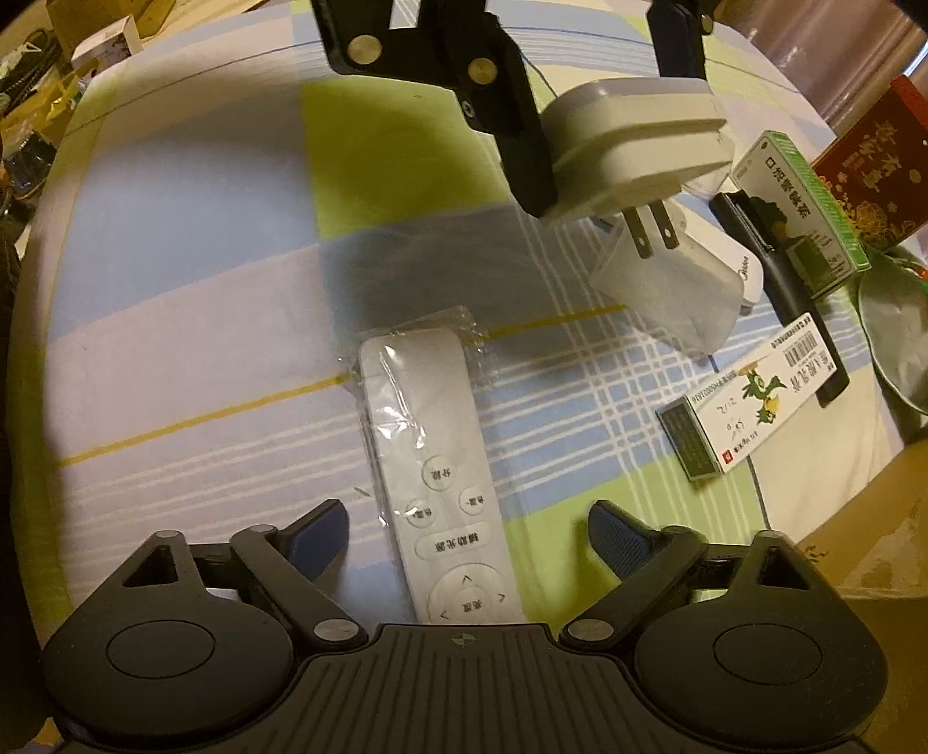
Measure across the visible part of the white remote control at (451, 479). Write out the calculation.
Actual size ≈ 3.7 cm
Edges: (383, 495), (490, 470)
Apparent size = √((490 - 383)² + (495 - 470)²) = 110 px
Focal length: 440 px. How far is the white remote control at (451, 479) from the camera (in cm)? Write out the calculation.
Distance = focal length × actual size / apparent size = 440 × 3.7 / 110 = 14.8 cm
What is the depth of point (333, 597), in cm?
14.0
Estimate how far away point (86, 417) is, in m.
0.143
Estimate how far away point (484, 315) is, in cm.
17.8
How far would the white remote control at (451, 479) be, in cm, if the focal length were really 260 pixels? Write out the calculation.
Distance = focal length × actual size / apparent size = 260 × 3.7 / 110 = 8.7 cm
